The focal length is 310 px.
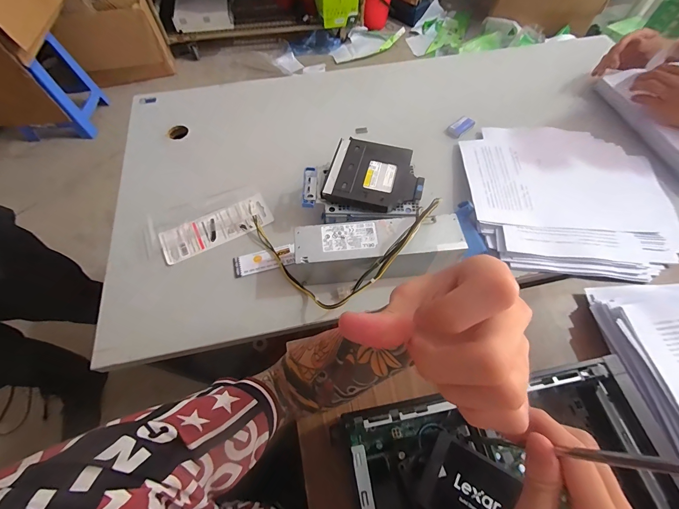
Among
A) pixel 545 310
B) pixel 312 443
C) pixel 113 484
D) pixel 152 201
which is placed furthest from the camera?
pixel 152 201

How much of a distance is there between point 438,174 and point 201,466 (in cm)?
55.2

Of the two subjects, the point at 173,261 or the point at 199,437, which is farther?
the point at 173,261

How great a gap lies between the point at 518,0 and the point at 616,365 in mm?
2704

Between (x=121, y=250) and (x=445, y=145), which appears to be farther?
(x=445, y=145)

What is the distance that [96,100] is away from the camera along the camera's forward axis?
71.93 inches

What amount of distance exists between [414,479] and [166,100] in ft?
2.730

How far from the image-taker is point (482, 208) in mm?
519

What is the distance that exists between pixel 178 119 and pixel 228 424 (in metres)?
0.633

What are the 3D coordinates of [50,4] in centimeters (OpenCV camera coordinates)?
(-136.9, -118.3, 146.9)

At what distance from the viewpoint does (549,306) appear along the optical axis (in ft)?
1.549

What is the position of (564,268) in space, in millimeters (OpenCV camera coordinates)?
(349, 21, 482)

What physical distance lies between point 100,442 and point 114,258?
375 millimetres

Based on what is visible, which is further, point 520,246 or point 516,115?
point 516,115

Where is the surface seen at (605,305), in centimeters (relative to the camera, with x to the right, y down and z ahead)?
(37.3, 7.1, 43.5)

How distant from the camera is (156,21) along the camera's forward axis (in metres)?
1.884

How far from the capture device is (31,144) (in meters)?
1.844

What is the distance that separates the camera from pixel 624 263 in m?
0.481

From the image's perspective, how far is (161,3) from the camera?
1.935 meters

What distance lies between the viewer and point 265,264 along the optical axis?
499mm

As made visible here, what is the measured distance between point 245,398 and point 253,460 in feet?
0.195

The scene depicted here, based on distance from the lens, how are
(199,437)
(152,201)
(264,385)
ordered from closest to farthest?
(199,437)
(264,385)
(152,201)

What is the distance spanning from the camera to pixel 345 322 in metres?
0.159
